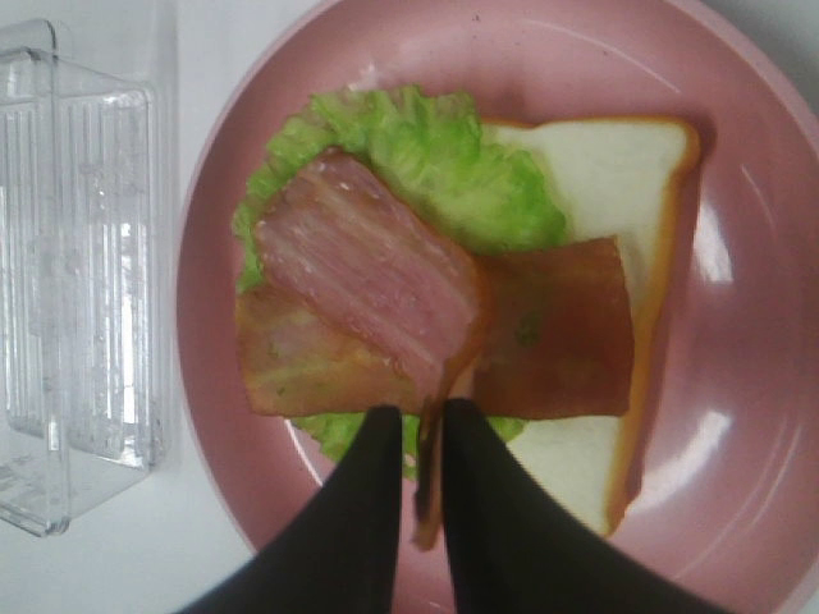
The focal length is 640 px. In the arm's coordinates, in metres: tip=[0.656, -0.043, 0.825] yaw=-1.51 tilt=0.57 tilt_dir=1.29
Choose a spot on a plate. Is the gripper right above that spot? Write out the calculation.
Plate: at (723, 517)
Where the gripper would land: (509, 375)
Error right in the image ~ 0.051 m
Error up in the image ~ -0.035 m
Image right, in the arm's axes = (cos(yaw), sin(yaw)) = (cos(-1.51), sin(-1.51)) = (0.061, -0.998)
Image up, in the arm's axes = (-sin(yaw), cos(yaw)) = (0.998, 0.061)
Move = error right * image right + error up * image up = 0.051 * (0.061, -0.998) + (-0.035) * (0.998, 0.061) = (-0.032, -0.053) m
Target = tip + move = (0.656, -0.043) + (-0.032, -0.053) = (0.624, -0.096) m
Length of the move = sqrt((-0.032)**2 + (-0.053)**2) = 0.062 m
Lined up (within 0.02 m)? 0.062 >= 0.02, so no
